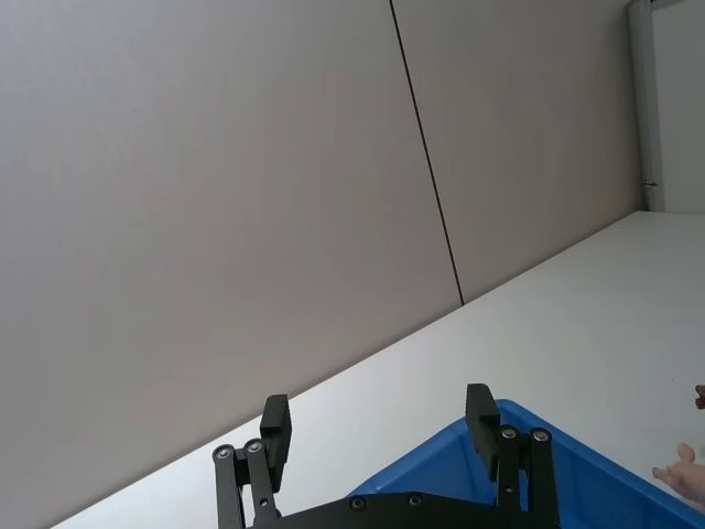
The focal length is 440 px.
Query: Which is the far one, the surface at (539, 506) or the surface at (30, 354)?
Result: The surface at (30, 354)
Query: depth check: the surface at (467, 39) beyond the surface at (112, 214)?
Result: Yes
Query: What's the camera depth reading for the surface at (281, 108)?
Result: 0.494 meters
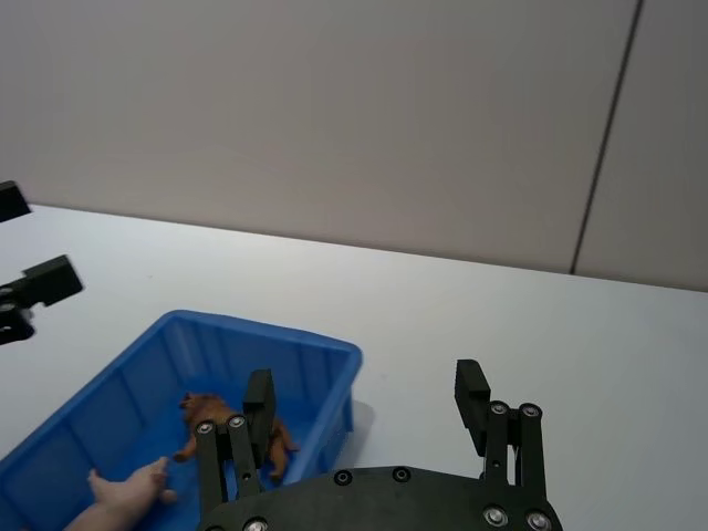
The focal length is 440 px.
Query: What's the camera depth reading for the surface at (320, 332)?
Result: 0.456 meters
